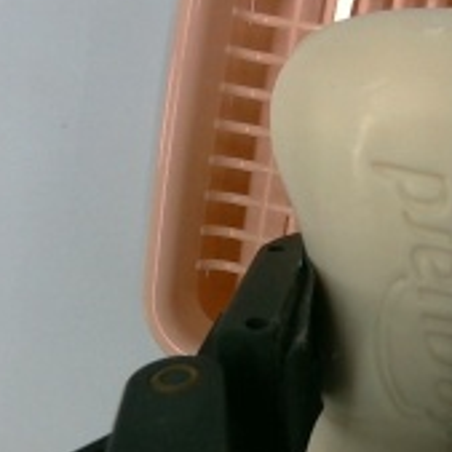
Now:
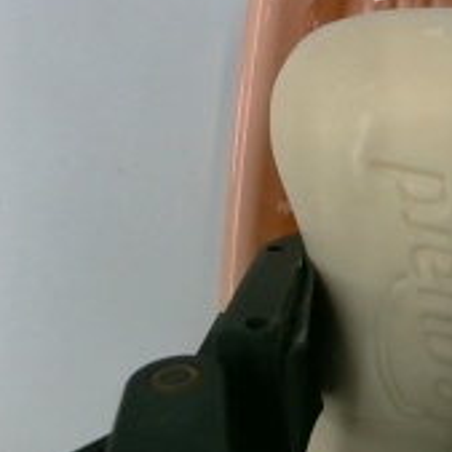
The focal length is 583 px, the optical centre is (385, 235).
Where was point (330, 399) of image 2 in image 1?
on the gripper
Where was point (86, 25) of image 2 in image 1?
out of view
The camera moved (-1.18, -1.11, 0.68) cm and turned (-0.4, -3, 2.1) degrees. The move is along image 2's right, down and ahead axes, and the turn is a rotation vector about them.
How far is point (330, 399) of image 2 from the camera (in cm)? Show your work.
Match in image 1: it moves with the camera, so can't triangulate
Estimated depth ≈ 9.0 cm
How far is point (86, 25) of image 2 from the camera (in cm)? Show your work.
Match in image 1: out of view, so can't triangulate
Estimated depth ≈ 17.8 cm
